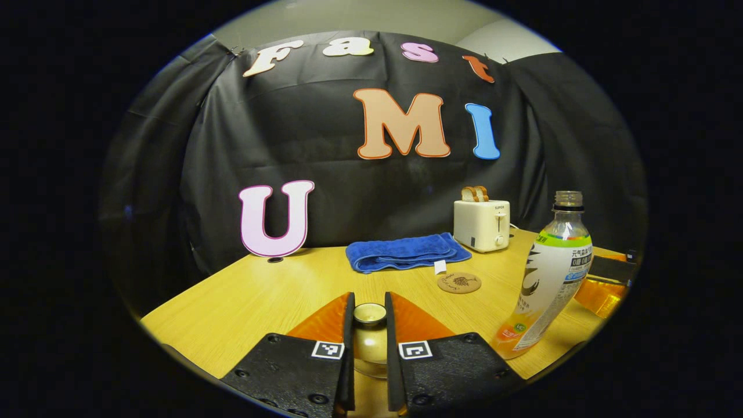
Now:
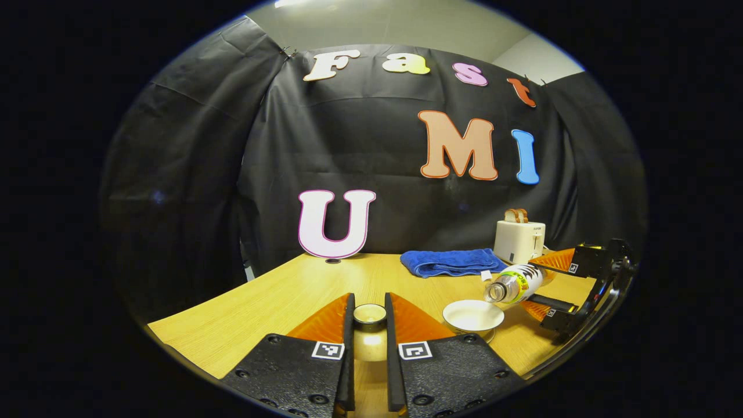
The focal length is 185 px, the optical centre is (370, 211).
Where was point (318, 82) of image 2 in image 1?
[257, 76]
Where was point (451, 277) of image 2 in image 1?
[398, 270]
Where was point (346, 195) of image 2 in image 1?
[284, 188]
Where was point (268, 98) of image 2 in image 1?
[208, 99]
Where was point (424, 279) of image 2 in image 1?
[365, 275]
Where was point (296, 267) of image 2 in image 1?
[241, 269]
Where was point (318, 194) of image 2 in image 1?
[256, 190]
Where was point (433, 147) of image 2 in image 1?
[371, 125]
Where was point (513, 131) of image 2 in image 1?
[467, 105]
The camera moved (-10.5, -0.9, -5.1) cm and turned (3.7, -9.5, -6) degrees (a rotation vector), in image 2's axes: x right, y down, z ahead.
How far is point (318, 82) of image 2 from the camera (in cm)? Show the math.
Match in image 1: (257, 76)
Lens distortion: too large to triangulate
Depth ~ 70.6 cm
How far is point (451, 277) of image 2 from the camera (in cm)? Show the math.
Match in image 1: (398, 270)
Lens distortion: too large to triangulate
Depth ~ 44.1 cm
